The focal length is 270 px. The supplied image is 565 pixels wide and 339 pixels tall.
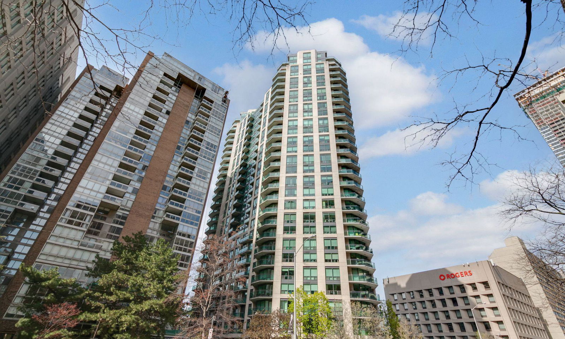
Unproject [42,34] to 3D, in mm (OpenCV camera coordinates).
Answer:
(-3490, -1969, 3881)

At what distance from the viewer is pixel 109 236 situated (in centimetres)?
3975

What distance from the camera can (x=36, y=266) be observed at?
3316cm

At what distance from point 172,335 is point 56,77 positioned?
52155mm

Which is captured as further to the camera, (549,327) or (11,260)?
(549,327)

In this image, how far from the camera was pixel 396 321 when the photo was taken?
42219mm

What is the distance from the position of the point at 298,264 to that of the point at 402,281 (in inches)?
1866

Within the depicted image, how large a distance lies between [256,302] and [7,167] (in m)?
42.7

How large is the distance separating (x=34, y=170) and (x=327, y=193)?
45643 millimetres

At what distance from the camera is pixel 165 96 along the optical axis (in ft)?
189

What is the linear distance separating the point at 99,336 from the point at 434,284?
68.3 meters

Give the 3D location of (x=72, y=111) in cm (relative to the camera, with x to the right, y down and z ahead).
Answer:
(-3796, -1057, 4825)

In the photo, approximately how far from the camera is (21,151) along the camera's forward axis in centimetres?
4075

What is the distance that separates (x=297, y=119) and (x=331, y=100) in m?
8.70

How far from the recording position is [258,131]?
7119cm

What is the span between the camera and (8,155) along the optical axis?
47.6m

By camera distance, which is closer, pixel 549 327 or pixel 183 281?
pixel 183 281

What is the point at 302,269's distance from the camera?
40844 mm

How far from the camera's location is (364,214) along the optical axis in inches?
1839

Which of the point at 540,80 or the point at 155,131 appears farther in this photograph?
the point at 155,131

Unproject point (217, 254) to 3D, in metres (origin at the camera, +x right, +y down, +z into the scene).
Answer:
(-7.97, 10.43, 32.62)

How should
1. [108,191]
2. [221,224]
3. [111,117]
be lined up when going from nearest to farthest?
[108,191], [111,117], [221,224]

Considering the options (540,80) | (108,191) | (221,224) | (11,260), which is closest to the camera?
(540,80)
